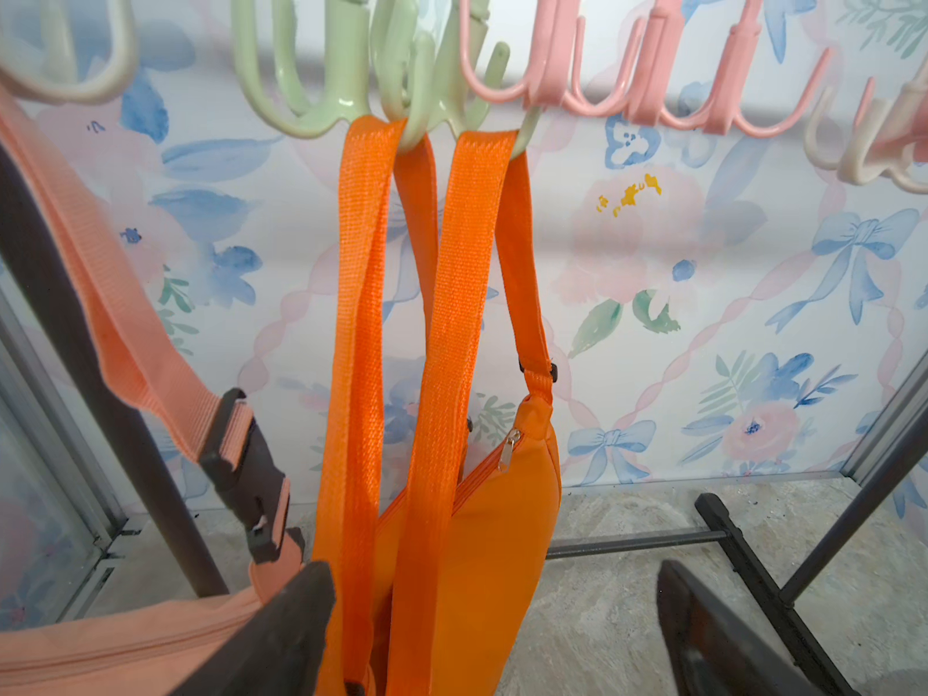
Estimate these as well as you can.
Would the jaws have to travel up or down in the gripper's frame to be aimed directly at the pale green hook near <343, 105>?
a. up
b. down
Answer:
a
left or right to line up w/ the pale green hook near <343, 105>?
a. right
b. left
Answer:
b
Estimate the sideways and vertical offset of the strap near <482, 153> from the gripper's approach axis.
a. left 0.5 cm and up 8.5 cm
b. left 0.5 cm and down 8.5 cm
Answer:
a
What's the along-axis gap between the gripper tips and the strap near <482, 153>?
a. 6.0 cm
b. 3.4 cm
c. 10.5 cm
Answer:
c
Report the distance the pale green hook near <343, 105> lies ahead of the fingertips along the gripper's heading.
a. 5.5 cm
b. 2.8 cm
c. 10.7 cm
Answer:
c
